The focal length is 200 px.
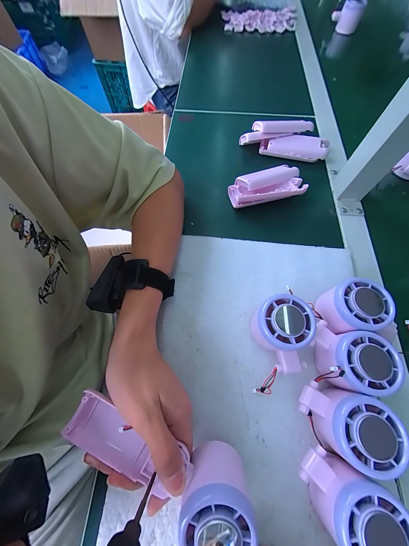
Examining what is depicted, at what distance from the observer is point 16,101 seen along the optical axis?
152 mm

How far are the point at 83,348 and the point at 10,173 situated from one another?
10.22 inches

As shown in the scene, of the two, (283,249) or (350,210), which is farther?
(350,210)

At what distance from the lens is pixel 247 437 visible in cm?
20.9

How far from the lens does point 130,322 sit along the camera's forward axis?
0.199 m

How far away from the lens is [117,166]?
0.726 ft

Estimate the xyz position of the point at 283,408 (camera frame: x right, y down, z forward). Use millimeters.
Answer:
(85, 145, 218)

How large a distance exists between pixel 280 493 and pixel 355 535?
6.3 cm

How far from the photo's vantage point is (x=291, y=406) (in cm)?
21.8

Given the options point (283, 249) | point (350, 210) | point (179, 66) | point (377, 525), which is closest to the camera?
point (377, 525)

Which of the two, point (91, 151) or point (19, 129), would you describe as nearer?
point (19, 129)

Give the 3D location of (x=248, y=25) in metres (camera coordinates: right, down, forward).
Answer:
(0.129, -0.732, 0.601)

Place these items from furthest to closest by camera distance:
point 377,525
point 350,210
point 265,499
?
point 350,210
point 265,499
point 377,525

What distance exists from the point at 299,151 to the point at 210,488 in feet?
1.483

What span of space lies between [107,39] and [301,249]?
166.1 cm

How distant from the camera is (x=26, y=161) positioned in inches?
6.67

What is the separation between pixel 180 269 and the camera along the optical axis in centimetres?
27.9

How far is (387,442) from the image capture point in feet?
0.550

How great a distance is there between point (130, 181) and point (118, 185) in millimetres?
17

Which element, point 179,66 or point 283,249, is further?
point 179,66

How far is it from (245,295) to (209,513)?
0.628 feet

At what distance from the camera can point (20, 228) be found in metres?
0.174

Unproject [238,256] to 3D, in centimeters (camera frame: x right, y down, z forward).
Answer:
(4.9, -2.3, 28.6)
